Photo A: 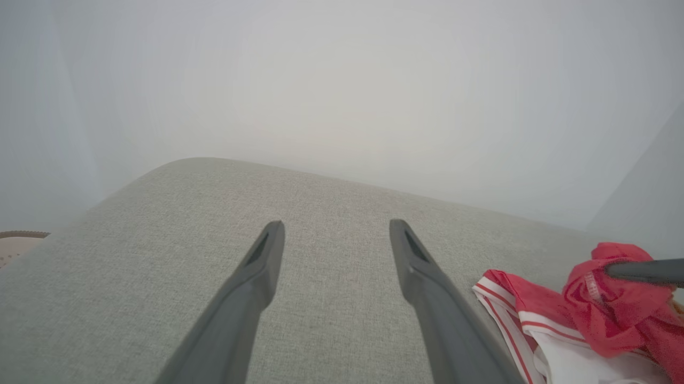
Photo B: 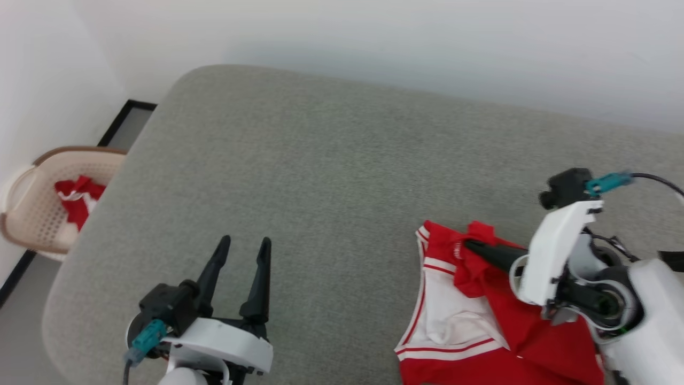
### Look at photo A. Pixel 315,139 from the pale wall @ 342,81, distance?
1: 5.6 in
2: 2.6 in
1

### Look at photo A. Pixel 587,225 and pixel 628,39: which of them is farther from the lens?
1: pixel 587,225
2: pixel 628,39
1

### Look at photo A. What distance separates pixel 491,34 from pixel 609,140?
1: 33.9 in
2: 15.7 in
2

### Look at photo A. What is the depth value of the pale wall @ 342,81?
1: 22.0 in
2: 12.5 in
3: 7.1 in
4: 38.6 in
1

